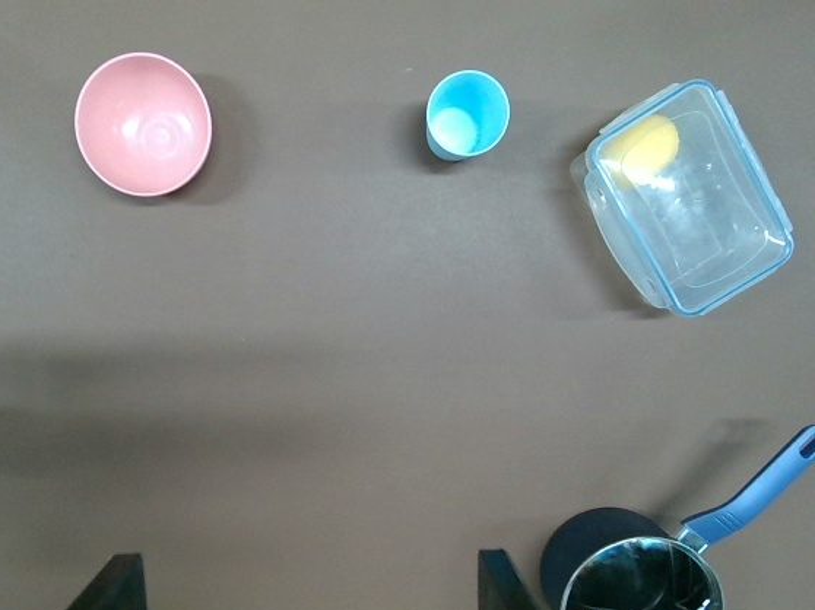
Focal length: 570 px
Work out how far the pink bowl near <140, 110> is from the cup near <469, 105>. Estimated: 33.7 centimetres.
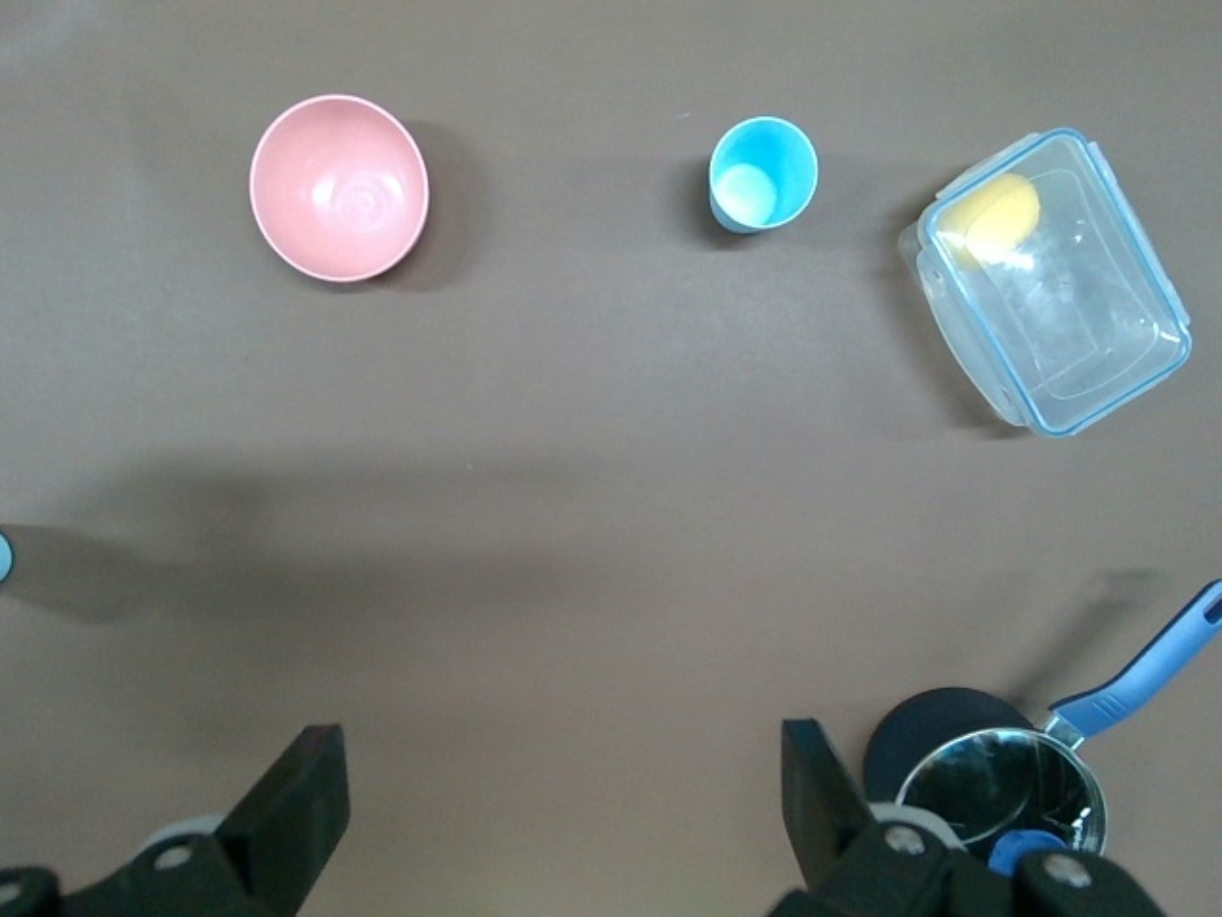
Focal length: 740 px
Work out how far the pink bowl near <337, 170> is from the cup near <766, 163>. Estimated: 33.8 centimetres.
